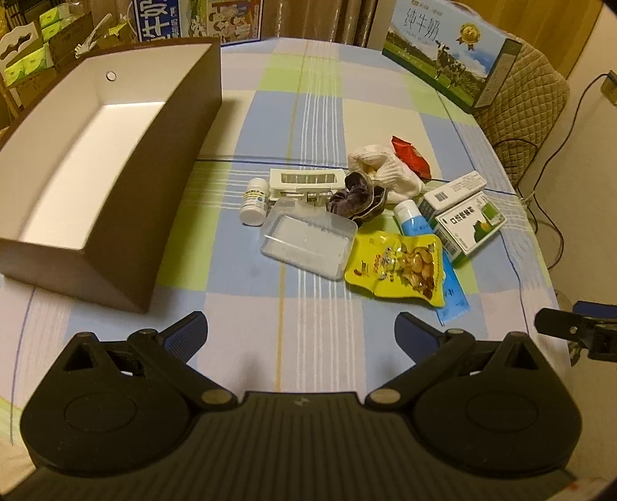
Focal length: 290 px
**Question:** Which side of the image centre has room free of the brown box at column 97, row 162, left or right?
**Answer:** right

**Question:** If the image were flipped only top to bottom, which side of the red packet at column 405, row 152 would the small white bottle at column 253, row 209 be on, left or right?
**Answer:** left

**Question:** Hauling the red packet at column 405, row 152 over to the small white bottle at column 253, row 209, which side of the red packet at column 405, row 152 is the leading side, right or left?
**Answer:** left

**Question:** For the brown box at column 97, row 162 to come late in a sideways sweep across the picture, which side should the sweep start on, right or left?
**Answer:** right

